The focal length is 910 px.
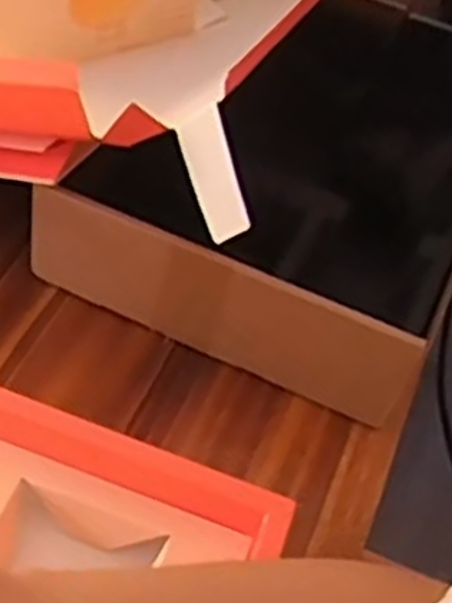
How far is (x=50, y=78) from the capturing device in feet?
1.513

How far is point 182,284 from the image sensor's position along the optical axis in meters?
0.569

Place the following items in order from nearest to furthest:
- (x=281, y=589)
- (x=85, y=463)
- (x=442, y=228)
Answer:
(x=281, y=589) < (x=85, y=463) < (x=442, y=228)

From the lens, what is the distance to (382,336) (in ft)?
1.749

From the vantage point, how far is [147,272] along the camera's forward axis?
574 millimetres

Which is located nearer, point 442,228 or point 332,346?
point 332,346

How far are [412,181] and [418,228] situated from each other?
0.033 meters

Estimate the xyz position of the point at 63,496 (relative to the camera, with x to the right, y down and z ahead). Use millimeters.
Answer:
(-88, 105, 484)

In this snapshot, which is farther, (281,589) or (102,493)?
(102,493)

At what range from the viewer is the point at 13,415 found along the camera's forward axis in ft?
1.576

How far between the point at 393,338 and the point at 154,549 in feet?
0.594

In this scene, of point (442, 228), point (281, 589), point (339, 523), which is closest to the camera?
point (281, 589)

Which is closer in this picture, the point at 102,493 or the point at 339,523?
the point at 102,493

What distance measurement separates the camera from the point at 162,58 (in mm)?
681

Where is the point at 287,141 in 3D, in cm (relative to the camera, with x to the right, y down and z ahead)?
(4.4, -11.5, 68.4)

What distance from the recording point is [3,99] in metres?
0.487

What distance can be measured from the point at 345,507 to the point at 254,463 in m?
0.061

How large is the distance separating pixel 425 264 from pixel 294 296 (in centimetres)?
11.9

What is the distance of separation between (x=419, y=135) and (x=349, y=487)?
254 mm

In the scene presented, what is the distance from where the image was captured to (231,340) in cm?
58.7

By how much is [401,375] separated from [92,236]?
206 mm

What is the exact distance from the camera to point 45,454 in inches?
19.19

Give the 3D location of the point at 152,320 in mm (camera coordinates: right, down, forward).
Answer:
(-48, 13, 605)
